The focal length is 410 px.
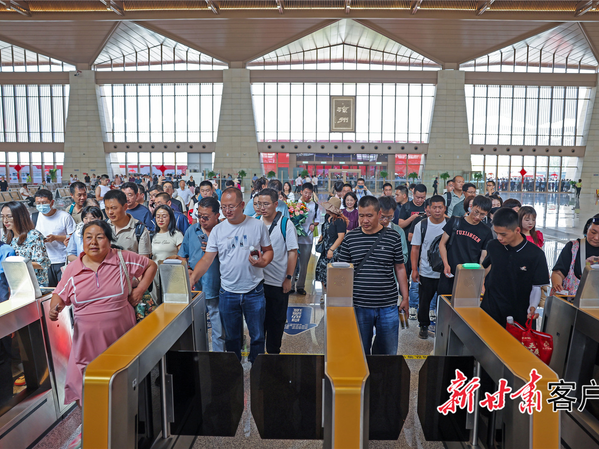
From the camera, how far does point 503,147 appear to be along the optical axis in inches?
1346

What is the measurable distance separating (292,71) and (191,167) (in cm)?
1171

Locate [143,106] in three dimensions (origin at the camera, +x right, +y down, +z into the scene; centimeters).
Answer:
(-1317, -997, 3523)

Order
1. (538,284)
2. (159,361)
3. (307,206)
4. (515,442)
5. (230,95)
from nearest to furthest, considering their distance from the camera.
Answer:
1. (515,442)
2. (159,361)
3. (538,284)
4. (307,206)
5. (230,95)

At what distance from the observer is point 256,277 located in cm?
377

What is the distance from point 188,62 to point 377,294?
36.2m

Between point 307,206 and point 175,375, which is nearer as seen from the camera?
point 175,375

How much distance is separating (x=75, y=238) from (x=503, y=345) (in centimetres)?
408

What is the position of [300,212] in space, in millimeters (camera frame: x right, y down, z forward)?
(17, -192, 6320)

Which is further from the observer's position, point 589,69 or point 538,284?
point 589,69

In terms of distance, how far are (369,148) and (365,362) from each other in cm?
3257

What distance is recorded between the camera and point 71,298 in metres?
2.98

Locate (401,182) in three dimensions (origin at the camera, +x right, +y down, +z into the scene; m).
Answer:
(8.14, -3.34, 32.45)

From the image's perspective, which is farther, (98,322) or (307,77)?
(307,77)

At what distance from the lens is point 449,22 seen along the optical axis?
25.8 m

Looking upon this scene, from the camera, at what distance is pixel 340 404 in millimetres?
1988

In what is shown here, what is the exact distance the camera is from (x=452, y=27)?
26461mm

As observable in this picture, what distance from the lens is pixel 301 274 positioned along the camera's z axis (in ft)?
22.9

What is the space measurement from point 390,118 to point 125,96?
2232 cm

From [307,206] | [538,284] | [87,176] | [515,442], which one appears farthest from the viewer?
[87,176]

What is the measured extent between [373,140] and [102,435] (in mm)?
34499

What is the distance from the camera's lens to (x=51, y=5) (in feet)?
75.1

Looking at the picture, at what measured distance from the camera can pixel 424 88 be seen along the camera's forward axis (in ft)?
109
